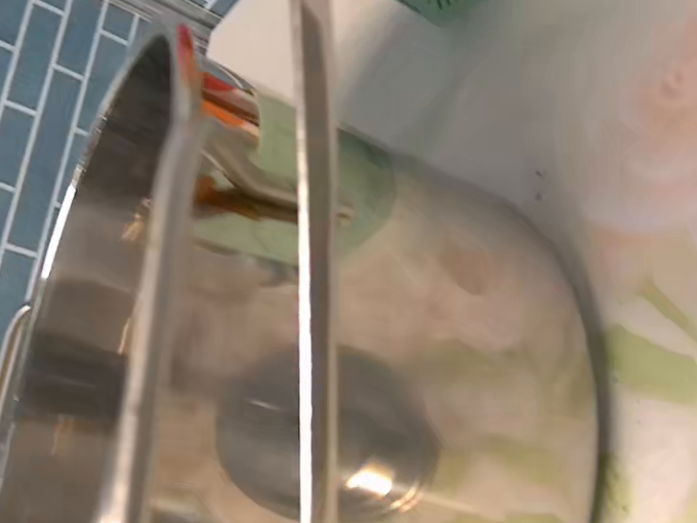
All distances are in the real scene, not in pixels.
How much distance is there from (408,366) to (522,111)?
182 millimetres

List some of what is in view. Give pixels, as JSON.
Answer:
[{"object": "spoon", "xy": [309, 300]}]

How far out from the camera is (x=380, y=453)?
19.2 centimetres

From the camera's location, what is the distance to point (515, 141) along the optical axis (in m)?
0.340

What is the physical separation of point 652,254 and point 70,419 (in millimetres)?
298

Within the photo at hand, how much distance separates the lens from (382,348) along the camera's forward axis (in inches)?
7.78

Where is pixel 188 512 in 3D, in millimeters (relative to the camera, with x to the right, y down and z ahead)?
(-37, 54, 155)

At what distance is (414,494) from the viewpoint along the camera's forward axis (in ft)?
0.650

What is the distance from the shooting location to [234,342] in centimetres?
16.2

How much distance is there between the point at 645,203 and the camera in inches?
10.61

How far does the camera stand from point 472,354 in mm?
218

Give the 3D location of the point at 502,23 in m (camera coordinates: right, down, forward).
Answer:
(0.079, -0.115, 0.376)

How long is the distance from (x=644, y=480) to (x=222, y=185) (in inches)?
6.66

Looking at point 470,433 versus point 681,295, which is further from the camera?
point 681,295

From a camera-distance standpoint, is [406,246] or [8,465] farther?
[8,465]

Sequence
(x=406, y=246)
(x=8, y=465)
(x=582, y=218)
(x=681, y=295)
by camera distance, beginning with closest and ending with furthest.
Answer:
(x=406, y=246)
(x=681, y=295)
(x=582, y=218)
(x=8, y=465)

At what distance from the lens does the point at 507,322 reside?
0.232 metres

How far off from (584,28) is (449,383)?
0.189 meters
